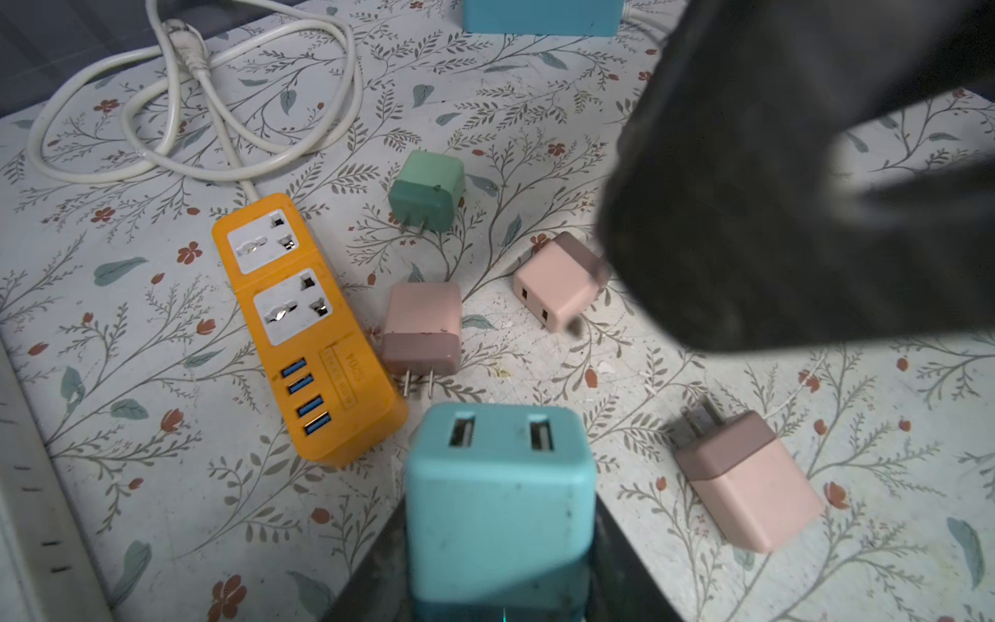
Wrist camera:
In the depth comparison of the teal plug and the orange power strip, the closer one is the teal plug.
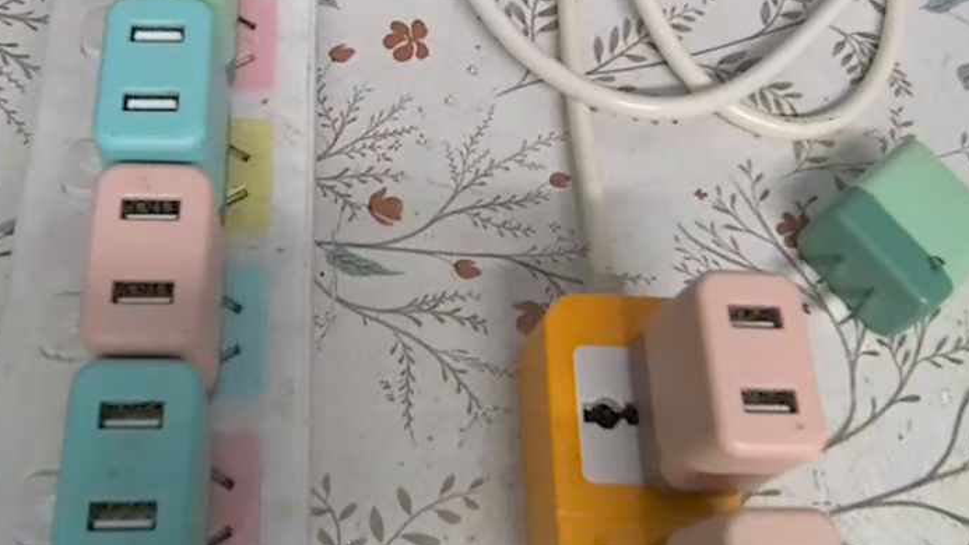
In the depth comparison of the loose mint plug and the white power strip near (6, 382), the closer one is the white power strip.
